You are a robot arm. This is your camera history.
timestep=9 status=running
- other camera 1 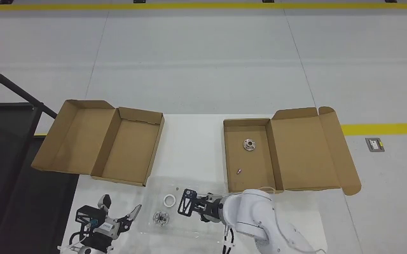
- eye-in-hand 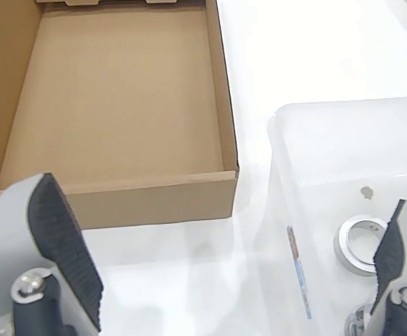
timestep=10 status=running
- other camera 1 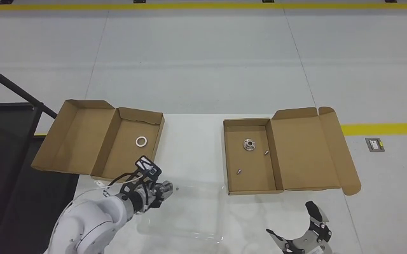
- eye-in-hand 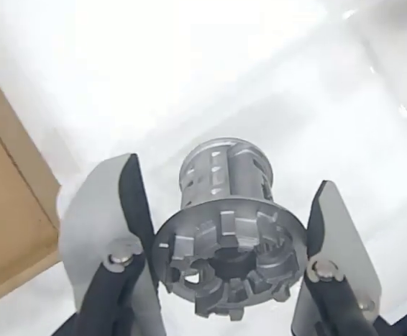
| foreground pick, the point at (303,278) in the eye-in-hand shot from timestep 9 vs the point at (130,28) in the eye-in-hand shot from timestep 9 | The point at (303,278) in the eye-in-hand shot from timestep 9 |
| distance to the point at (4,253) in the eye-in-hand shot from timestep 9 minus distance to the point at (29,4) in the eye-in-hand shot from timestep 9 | -317mm |
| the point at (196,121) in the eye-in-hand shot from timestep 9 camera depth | 340mm |
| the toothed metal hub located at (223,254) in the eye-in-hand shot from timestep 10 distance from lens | 116mm |
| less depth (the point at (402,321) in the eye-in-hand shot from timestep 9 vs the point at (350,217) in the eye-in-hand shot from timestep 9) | The point at (402,321) in the eye-in-hand shot from timestep 9 |
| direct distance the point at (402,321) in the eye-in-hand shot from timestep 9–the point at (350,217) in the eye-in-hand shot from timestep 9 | 225mm |
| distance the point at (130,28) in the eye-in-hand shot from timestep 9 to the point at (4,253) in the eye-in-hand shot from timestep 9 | 379mm |
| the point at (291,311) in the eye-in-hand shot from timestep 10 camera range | 311mm |
